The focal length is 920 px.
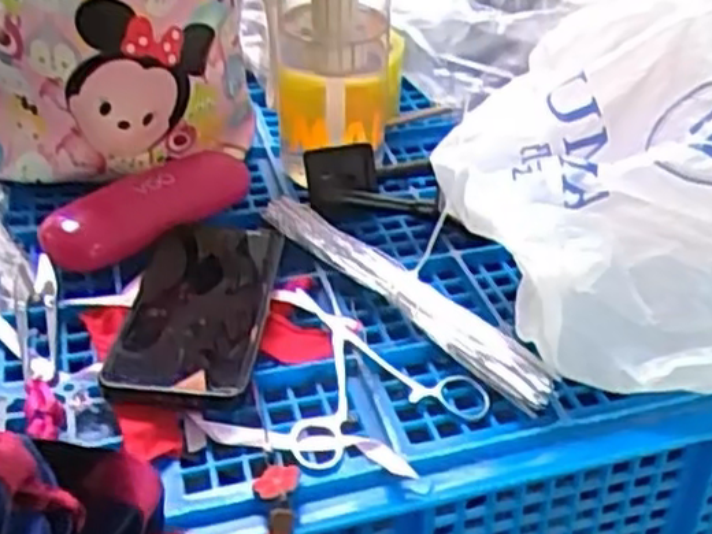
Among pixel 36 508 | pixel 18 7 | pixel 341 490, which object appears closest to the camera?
pixel 36 508

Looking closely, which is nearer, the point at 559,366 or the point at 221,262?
the point at 559,366

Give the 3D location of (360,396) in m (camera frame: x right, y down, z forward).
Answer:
(0.003, 0.072, 0.518)

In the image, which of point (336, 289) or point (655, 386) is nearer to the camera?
point (655, 386)

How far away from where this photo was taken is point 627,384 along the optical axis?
49.8 cm

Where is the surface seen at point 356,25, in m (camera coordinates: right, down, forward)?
(0.001, -0.167, 0.638)

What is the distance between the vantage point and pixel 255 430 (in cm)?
48.6

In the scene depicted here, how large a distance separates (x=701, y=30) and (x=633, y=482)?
0.26 m

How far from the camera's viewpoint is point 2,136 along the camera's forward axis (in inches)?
26.12

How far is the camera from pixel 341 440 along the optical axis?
0.48 meters

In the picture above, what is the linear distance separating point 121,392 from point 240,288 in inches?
11.42

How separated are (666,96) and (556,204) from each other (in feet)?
0.28

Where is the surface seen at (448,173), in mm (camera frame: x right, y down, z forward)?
(55, -56, 552)

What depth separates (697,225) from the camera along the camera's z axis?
1.655 ft

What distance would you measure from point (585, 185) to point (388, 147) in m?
0.26

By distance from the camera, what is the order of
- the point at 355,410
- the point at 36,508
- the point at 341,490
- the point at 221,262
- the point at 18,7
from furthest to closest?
1. the point at 221,262
2. the point at 18,7
3. the point at 355,410
4. the point at 341,490
5. the point at 36,508

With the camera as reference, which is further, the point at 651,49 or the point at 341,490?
the point at 651,49

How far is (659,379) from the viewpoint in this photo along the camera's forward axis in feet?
1.63

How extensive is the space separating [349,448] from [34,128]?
32.9cm

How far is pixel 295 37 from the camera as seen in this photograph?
65.2cm

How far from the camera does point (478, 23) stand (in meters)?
0.67

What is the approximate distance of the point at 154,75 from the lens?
60.7 cm

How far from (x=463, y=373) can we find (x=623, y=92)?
0.613 feet
